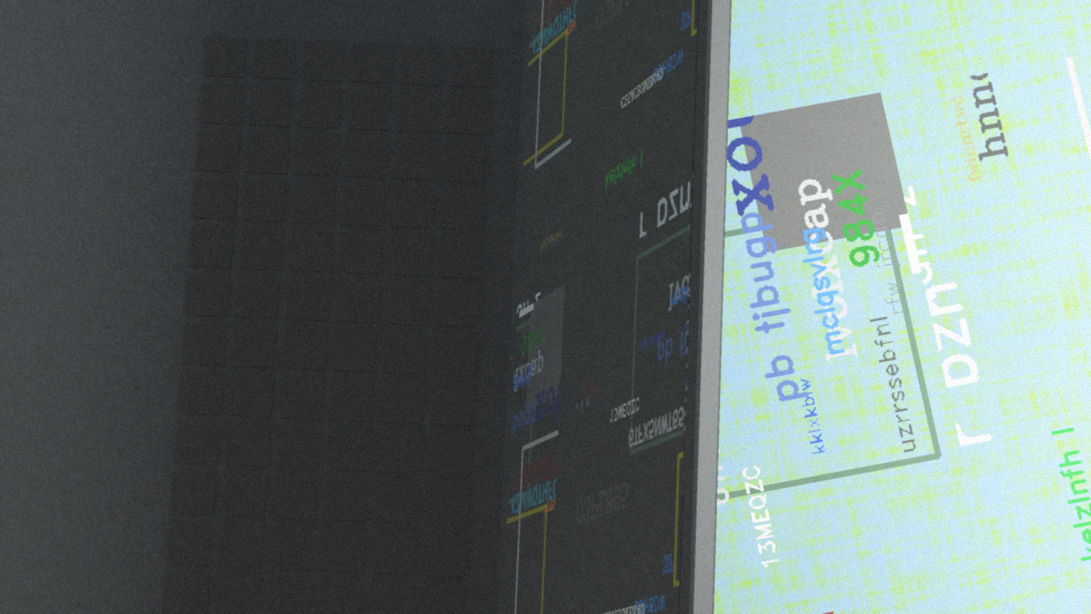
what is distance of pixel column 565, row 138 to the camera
The camera is 97.2 cm from pixel column 565, row 138.
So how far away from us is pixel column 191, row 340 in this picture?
Its depth is about 101.1 cm.
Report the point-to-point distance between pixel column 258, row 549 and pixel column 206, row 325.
That's roughly 8.8 cm.
